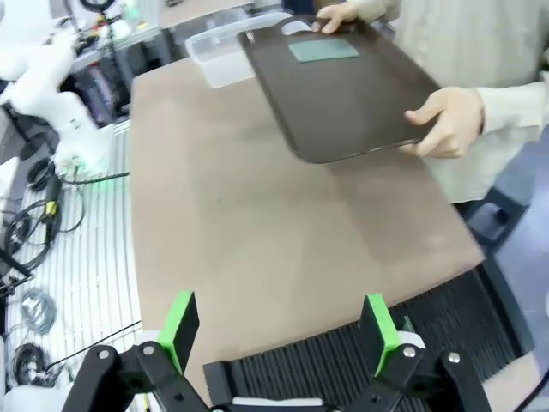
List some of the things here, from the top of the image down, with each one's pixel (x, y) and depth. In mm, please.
1. green rectangular sheet: [314, 51]; 518 mm
2. clear plastic container: [222, 61]; 693 mm
3. black ribbed tray: [476, 312]; 395 mm

